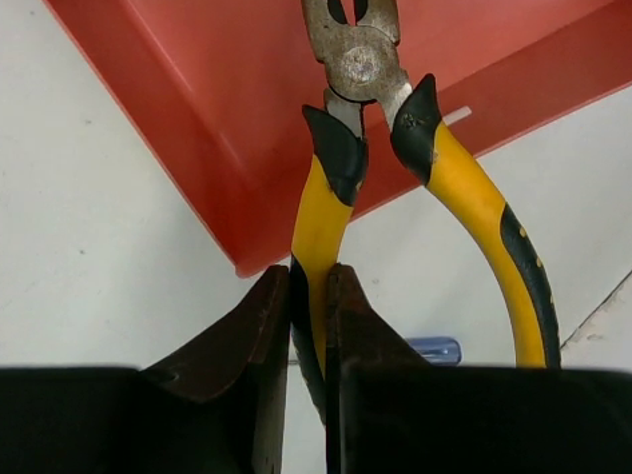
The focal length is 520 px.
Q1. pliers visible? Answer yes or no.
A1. yes

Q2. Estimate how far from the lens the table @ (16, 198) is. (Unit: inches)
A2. 12.5 in

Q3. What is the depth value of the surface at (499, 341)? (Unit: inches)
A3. 14.6 in

